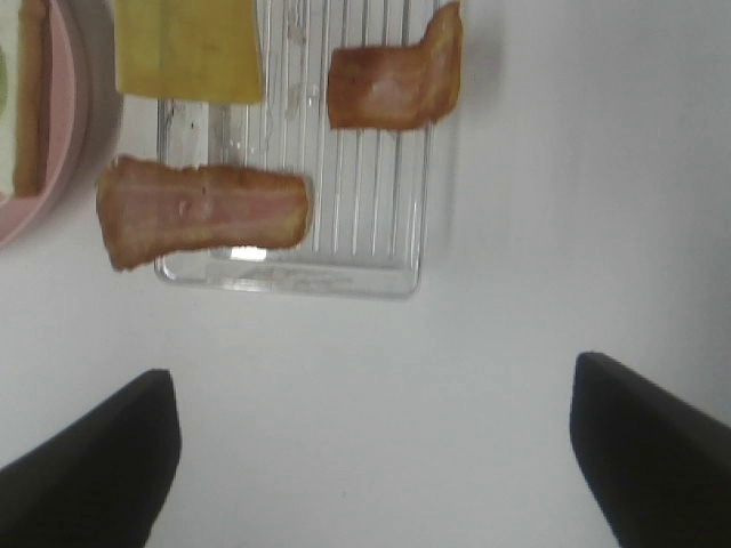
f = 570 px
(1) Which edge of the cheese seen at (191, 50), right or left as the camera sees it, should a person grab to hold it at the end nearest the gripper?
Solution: right
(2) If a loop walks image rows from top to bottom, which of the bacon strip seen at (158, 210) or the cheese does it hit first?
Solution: the cheese
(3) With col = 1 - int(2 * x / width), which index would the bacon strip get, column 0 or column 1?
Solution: column 1
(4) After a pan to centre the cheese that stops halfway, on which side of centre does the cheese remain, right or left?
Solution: left
